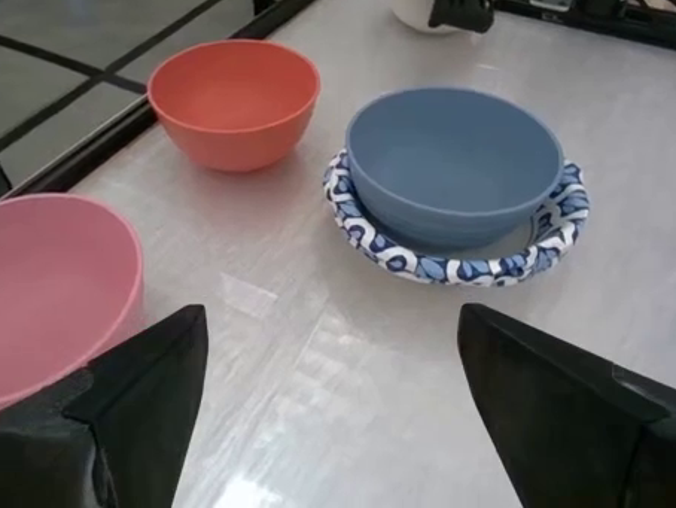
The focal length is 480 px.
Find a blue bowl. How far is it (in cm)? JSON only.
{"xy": [454, 155], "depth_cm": 41.6}
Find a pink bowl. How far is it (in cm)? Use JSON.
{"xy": [8, 300], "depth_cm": 32.9}
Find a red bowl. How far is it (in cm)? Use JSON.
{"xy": [233, 90], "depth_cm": 48.6}
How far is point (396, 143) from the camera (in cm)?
40.7
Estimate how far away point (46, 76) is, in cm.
233.2
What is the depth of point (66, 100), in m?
2.19
